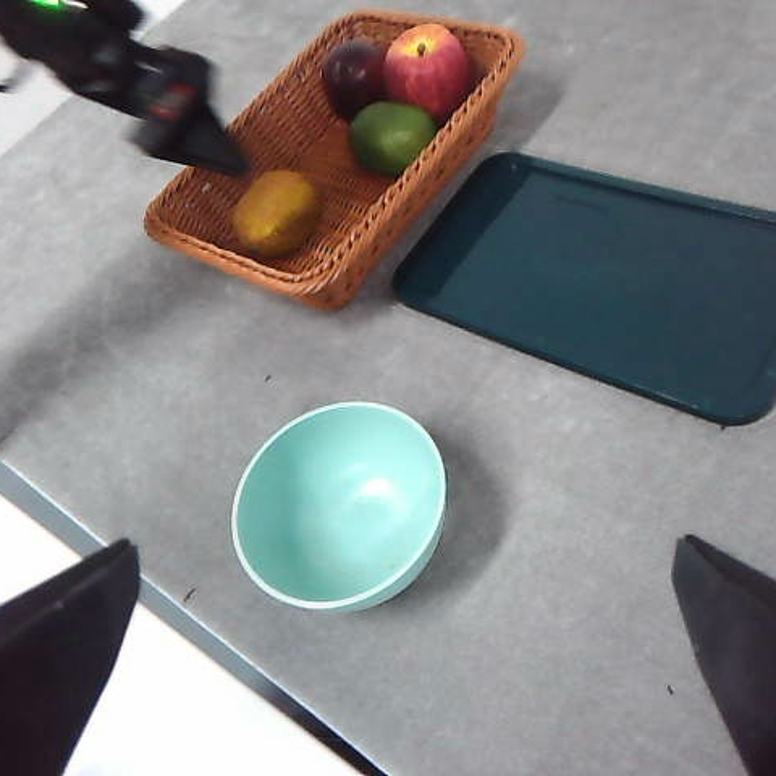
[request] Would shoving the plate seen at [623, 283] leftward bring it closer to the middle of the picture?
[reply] Yes.
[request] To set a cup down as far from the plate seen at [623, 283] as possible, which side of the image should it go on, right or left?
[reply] Left.
